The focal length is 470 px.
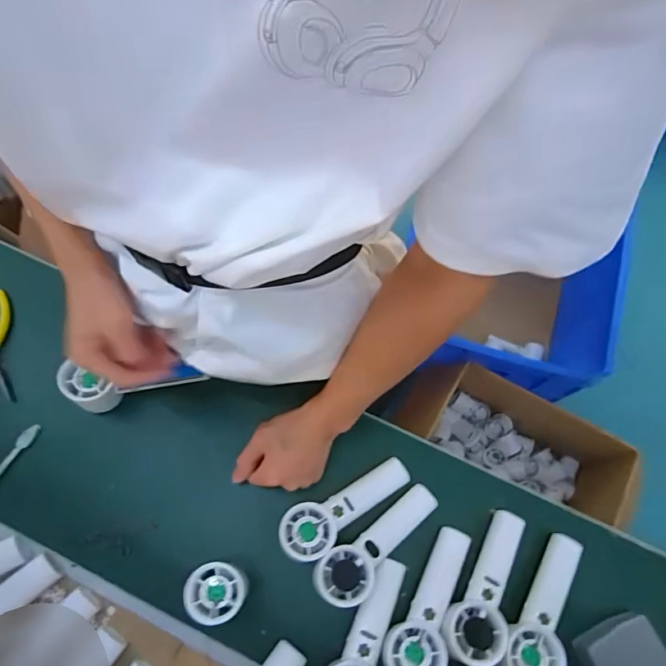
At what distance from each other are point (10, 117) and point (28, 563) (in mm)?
451

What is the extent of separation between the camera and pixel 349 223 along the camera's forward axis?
0.27 meters

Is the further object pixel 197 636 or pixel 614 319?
pixel 614 319

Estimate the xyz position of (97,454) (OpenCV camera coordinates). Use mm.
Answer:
(-309, 162, 607)

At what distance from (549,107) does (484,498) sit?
44.4 cm

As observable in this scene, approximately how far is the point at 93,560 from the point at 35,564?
0.183ft

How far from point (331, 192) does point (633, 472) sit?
3.341 feet

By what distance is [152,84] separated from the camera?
0.24 meters

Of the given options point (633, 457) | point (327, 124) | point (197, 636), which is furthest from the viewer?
point (633, 457)

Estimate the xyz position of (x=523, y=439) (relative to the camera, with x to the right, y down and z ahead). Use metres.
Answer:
(0.490, 0.275, 1.159)

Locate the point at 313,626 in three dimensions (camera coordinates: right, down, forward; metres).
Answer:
(-0.021, 0.322, 0.480)

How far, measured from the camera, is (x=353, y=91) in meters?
0.21

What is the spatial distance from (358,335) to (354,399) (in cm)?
6.6

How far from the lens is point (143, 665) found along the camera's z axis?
0.45m

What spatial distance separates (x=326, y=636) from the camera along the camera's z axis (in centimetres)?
47.3

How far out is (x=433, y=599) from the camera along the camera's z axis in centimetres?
45.5

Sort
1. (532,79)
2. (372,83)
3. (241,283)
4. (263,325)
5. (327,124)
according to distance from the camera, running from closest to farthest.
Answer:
(532,79) → (372,83) → (327,124) → (241,283) → (263,325)

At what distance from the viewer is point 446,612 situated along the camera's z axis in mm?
449

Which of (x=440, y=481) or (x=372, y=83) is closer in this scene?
(x=372, y=83)

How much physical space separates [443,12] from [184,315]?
30.4cm

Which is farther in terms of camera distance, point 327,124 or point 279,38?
point 327,124

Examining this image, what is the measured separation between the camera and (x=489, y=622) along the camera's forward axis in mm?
435

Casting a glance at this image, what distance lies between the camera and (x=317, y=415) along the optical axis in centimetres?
49.5
